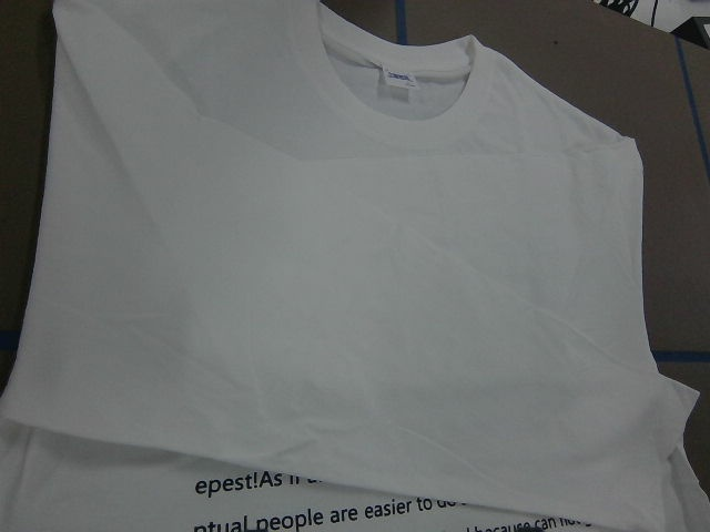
> Determine the additional camera distance of the spot at pixel (685, 139) over the spot at pixel (468, 405).
[a] 132.7 centimeters
[b] 72.9 centimeters
[c] 22.0 centimeters
[d] 40.0 centimeters
c
> Can you tell how far the spot at pixel (163, 316) is from the camera?
[a] 48.6 centimeters
[b] 18.1 centimeters
[c] 29.6 centimeters
[d] 79.7 centimeters
c
> Work out how far the spot at pixel (458, 264) is from the spot at pixel (468, 405).
[a] 2.4 centimeters
[b] 5.0 centimeters
[c] 10.5 centimeters
[d] 22.1 centimeters
c
> whether the spot at pixel (71, 421) is farther from the viewer than the spot at pixel (676, 118)
[a] Yes
[b] No
b
